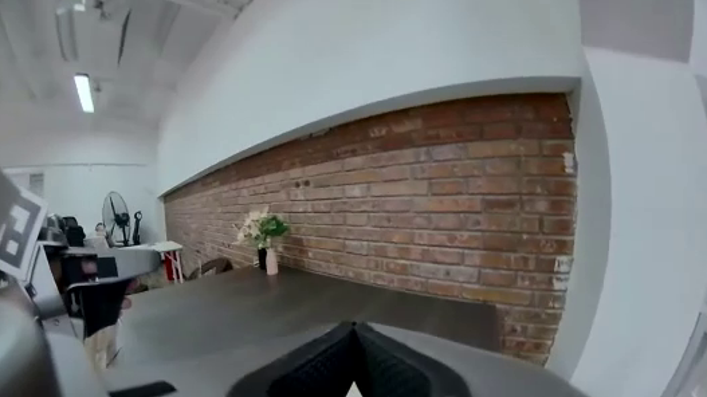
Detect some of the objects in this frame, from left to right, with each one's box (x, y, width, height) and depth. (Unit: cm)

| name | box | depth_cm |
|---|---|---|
| white flower bouquet | [236, 207, 54, 42] | 88.9 |
| pink vase | [266, 248, 13, 27] | 96.0 |

